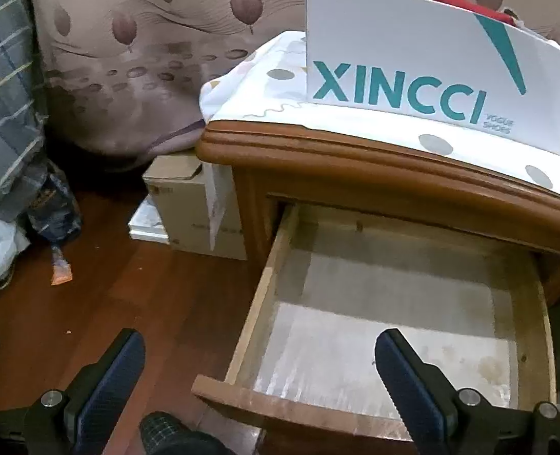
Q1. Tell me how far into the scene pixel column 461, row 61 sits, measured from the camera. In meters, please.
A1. 0.213 m

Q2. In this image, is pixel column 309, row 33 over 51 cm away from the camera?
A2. No

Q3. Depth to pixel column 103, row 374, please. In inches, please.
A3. 2.9 in

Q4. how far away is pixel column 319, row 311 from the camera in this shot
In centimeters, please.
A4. 38.2 cm

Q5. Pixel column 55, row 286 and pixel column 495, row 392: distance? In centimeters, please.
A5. 100.3 cm

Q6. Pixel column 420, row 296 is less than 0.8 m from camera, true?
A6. Yes

